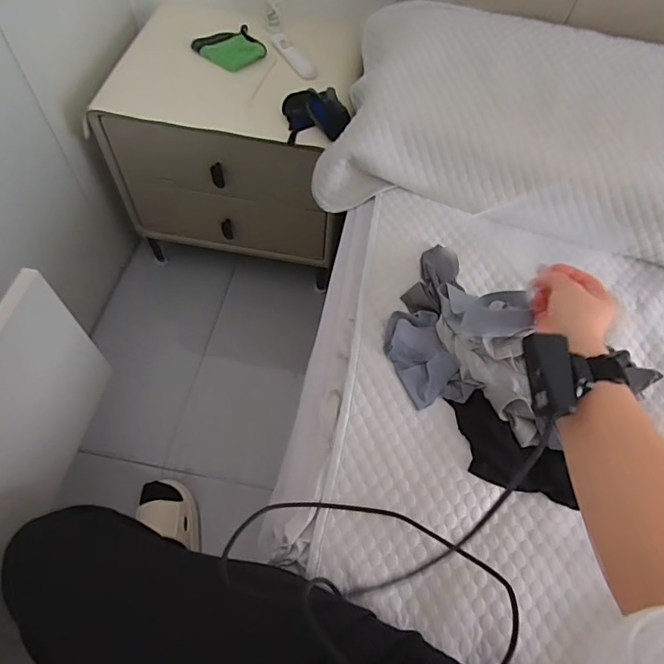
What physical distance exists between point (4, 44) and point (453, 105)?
27.79 inches

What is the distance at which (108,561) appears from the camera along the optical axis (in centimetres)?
50.0

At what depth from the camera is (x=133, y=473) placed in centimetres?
98.7

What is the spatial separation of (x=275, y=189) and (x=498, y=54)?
1.509 feet

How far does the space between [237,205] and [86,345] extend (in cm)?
48.2

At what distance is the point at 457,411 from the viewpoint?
571 mm

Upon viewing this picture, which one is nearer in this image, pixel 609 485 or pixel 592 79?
pixel 609 485

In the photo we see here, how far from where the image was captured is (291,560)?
1.693ft

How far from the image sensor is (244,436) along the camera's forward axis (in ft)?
4.136

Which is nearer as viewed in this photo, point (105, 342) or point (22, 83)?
point (22, 83)

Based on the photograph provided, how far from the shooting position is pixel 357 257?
0.693 m

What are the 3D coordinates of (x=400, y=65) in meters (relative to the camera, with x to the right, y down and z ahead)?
(0.108, -0.420, 0.752)

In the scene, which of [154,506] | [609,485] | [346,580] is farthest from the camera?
[154,506]

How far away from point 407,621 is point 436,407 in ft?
0.750

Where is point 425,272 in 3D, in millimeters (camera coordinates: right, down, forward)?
(129, -82, 658)

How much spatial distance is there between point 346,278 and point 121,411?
0.920 meters

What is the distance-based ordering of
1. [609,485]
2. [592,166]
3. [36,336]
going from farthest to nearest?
[592,166] > [36,336] > [609,485]

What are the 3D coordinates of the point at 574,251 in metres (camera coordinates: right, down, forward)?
(0.369, -0.123, 0.726)

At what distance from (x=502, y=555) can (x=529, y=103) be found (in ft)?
2.075

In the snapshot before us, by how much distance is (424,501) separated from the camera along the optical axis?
20.65 inches

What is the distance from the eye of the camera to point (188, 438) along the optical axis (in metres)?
1.227

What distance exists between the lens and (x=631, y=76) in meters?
0.759

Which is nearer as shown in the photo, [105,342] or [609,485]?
[609,485]
